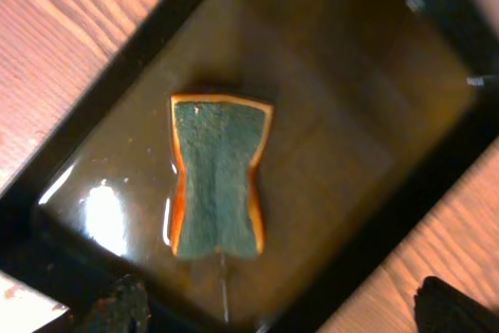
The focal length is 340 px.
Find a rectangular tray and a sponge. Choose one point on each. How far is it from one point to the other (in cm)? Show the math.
Rectangular tray: at (240, 40), depth ≈ 19.9 cm
Sponge: at (219, 121), depth ≈ 18.2 cm
Offset across the image ≈ 5.0 cm
Depth offset = 19.9 - 18.2 = 1.7 cm
Distance = √(offset across the image² + depth offset²) = √(5.0² + 1.7²) = 5.3 cm
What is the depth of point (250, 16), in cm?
19.7
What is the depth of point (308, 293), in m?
0.247
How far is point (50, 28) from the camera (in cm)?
18.3
